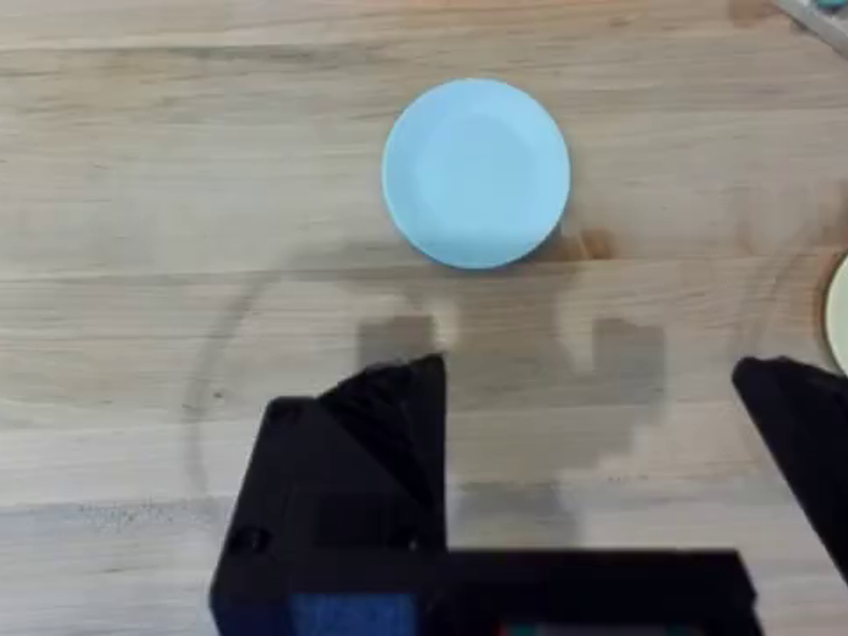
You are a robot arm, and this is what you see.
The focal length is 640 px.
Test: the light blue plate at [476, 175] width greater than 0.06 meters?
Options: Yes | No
Yes
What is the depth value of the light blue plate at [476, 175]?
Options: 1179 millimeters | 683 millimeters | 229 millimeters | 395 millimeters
395 millimeters
